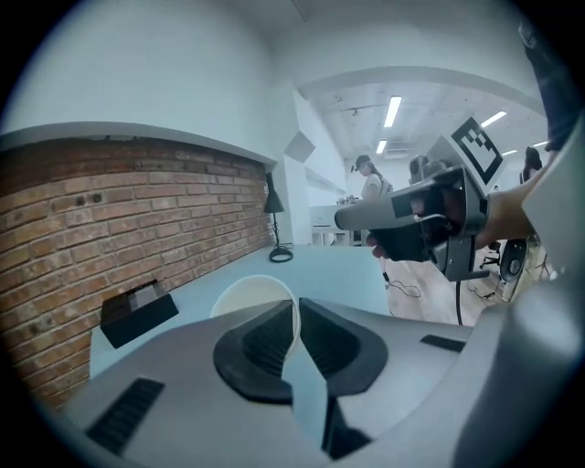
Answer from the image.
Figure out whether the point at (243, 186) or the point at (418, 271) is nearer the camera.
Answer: point at (243, 186)
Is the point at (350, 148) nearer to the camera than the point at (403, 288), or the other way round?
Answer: point at (403, 288)
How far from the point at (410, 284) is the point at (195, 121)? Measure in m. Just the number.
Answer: 2.39
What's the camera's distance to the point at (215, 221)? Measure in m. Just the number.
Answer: 0.71
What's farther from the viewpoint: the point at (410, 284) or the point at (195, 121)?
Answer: point at (410, 284)
